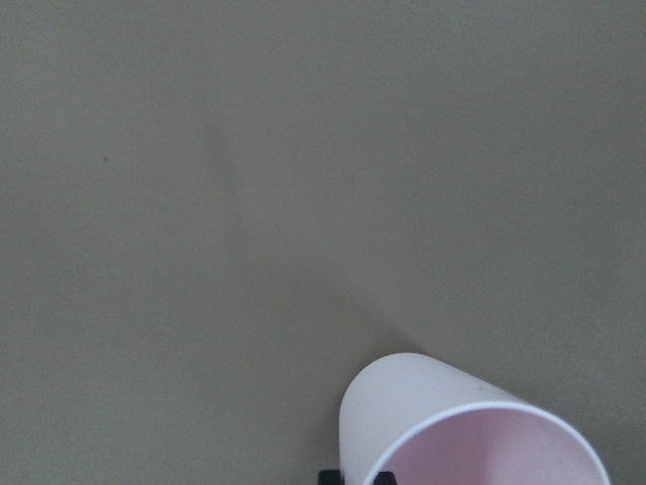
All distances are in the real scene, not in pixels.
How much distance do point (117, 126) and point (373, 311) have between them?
132 millimetres

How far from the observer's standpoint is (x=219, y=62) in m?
0.193

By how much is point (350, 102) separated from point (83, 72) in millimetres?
110

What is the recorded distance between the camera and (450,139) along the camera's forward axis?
20.2 centimetres

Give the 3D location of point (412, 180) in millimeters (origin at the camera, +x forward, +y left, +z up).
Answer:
(202, -38, 28)

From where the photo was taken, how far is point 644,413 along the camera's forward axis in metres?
0.215

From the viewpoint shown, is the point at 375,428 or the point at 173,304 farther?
the point at 173,304

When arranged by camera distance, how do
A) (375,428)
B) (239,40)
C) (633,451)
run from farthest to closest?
(633,451), (239,40), (375,428)

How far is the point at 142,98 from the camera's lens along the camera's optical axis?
0.630ft

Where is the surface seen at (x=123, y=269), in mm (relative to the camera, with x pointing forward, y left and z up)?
(195, 83, -10)

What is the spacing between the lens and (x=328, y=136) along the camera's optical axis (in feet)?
0.650

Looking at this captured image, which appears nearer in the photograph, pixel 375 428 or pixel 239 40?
pixel 375 428

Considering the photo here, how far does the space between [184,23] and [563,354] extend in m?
0.217

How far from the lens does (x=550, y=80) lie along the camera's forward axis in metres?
0.203

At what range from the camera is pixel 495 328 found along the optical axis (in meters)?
0.208

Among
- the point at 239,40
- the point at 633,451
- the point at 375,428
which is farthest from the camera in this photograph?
the point at 633,451

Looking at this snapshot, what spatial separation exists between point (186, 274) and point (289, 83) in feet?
0.298

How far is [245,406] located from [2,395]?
0.331ft

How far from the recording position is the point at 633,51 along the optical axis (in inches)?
8.08

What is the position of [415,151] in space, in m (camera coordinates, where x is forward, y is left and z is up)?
(0.201, -0.039, 0.040)

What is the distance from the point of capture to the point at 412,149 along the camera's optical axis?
0.201 m

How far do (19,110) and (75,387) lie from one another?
116 mm

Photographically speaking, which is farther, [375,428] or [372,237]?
[372,237]
